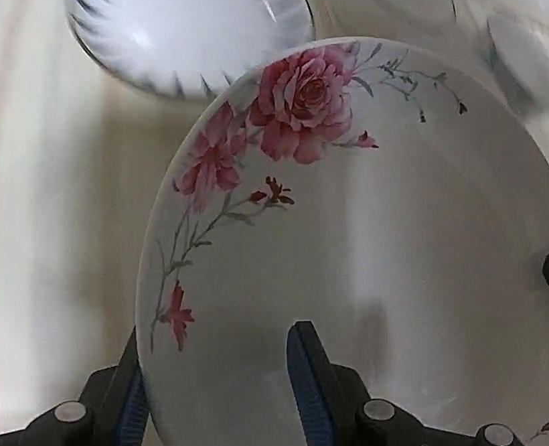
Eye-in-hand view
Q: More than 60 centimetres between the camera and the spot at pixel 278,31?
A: no
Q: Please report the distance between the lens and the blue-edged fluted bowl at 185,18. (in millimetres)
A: 295 millimetres
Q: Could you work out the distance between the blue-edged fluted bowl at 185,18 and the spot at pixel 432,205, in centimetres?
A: 24.2 centimetres
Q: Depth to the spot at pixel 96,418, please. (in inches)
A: 2.8 inches
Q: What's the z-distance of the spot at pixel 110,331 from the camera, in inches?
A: 8.5 inches
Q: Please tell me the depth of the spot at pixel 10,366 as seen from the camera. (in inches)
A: 7.4 inches
